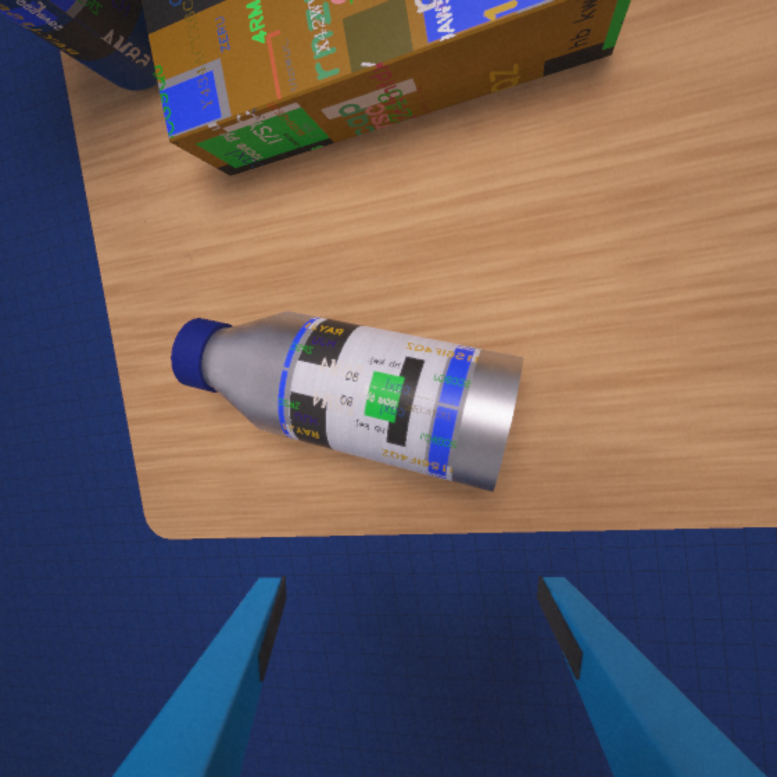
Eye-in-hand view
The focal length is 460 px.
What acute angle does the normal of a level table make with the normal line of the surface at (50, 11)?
90 degrees.
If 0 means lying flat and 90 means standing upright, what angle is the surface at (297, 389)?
0 degrees.
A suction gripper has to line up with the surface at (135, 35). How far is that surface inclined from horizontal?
90 degrees.
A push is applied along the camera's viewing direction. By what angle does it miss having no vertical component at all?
74 degrees.
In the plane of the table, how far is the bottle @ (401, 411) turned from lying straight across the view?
11 degrees.
